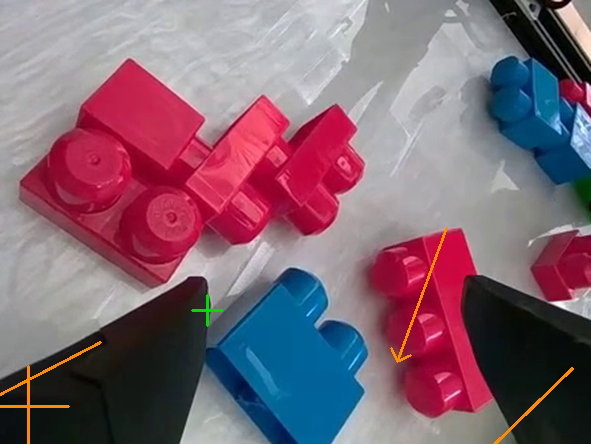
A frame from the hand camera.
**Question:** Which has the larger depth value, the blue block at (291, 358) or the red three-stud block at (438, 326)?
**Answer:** The red three-stud block.

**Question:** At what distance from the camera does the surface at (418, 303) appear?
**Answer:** 23.7 centimeters.

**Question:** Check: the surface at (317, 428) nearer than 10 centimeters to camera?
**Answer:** Nope.

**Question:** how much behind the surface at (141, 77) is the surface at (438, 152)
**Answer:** 14.6 centimeters.

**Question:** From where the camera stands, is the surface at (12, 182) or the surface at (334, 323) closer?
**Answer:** The surface at (12, 182).

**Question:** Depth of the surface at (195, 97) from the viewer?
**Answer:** 21.9 centimeters.

